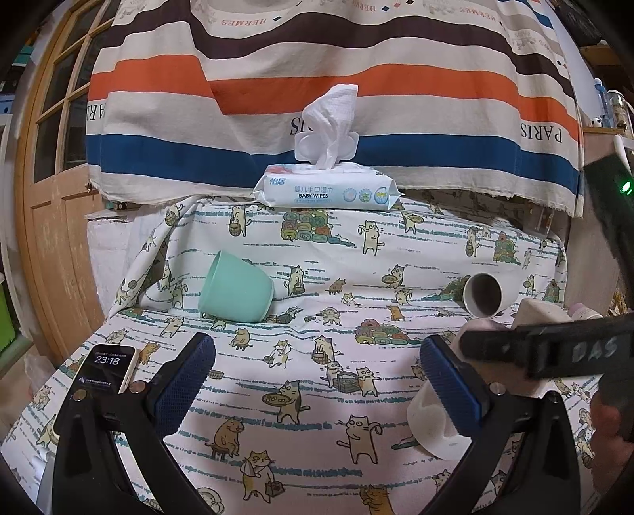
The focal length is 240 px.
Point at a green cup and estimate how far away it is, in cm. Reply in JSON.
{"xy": [234, 287], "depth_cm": 30.6}
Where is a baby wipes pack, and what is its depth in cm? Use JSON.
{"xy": [329, 192], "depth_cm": 33.4}
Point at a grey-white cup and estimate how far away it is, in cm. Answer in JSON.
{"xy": [482, 295], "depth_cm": 38.8}
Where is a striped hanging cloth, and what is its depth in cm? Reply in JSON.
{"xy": [317, 79], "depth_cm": 32.9}
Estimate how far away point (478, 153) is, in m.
0.343
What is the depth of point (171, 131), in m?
0.280
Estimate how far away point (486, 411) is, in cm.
5.1
